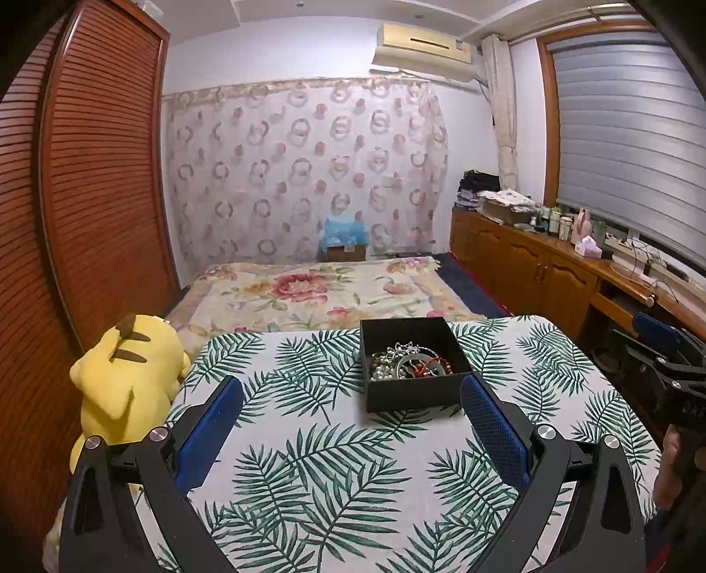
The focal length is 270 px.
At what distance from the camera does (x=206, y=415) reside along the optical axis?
79 millimetres

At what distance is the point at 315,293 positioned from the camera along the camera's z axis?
1228 millimetres

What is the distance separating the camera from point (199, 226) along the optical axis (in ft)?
6.349

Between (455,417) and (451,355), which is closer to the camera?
(455,417)

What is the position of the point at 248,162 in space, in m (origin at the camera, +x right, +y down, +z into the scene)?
(-0.809, -1.068, 1.799)

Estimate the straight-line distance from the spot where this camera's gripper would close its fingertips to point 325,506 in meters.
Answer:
0.180

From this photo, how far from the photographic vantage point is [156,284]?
99.3 centimetres

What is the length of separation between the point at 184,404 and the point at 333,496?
0.237 m

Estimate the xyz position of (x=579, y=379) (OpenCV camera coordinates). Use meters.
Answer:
(0.375, 0.131, 0.318)

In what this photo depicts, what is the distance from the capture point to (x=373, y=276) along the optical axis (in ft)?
4.574

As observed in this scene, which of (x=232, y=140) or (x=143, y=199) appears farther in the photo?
(x=232, y=140)

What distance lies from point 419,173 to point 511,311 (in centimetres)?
131.1

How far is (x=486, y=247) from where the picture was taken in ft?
6.061

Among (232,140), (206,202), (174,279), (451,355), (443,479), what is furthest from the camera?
(206,202)

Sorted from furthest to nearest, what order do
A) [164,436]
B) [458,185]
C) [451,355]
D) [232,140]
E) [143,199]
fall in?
[458,185] > [232,140] > [143,199] > [451,355] > [164,436]

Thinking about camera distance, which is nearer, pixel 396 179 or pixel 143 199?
pixel 143 199

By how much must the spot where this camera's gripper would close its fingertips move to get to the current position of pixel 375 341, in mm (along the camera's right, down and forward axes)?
(34, 27, 271)

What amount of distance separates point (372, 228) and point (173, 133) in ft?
6.258

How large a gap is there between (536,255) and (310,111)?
1894 millimetres

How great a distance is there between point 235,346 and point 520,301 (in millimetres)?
1694

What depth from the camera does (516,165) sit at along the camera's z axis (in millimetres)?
1759

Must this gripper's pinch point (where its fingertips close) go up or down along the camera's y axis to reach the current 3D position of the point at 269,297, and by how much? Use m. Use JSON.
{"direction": "up", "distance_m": 0.046}

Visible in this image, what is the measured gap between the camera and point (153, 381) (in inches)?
19.33

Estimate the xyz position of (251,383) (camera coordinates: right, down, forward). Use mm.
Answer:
(-143, 117, 353)

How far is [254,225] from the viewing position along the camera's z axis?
203.4 cm

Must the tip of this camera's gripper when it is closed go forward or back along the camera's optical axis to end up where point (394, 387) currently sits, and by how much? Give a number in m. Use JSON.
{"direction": "forward", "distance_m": 0.160}

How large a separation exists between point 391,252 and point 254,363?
204.7cm
